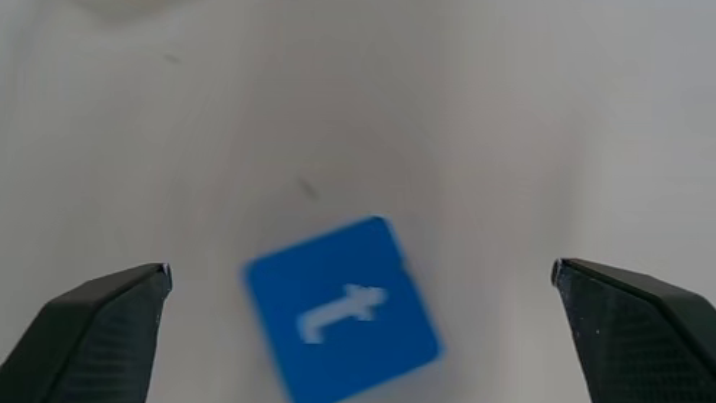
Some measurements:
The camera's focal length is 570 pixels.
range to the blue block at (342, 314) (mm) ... 115
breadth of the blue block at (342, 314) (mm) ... 32
